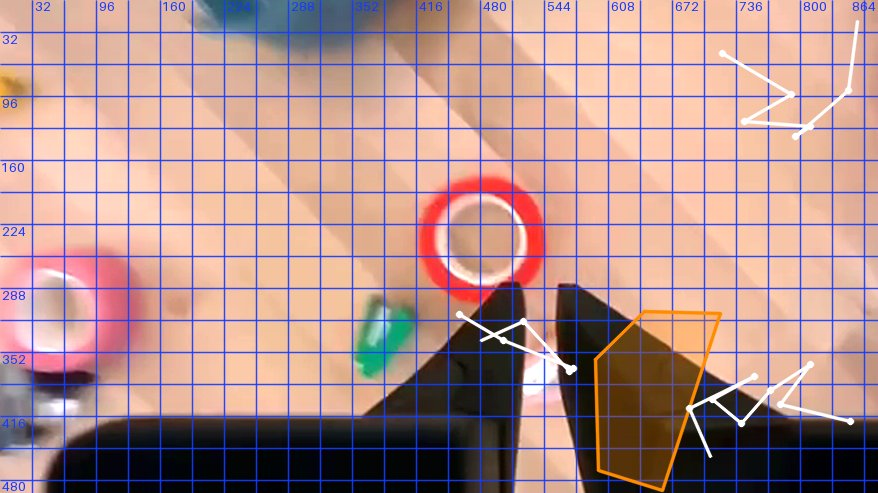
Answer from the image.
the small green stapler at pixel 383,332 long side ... 4 centimetres.
